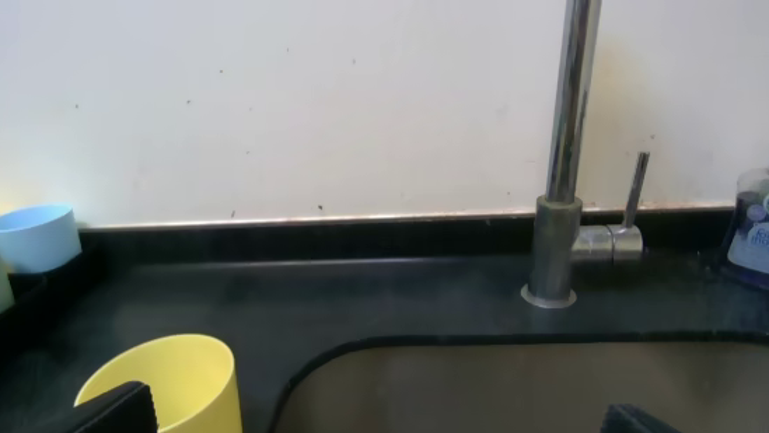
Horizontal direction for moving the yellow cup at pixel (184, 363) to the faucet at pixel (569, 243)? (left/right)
Right.

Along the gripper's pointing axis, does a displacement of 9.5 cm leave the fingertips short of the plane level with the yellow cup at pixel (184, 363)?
Yes.

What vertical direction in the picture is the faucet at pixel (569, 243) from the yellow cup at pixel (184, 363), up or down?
Up.

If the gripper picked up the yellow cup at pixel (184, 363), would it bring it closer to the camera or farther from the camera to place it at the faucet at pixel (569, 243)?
Farther.

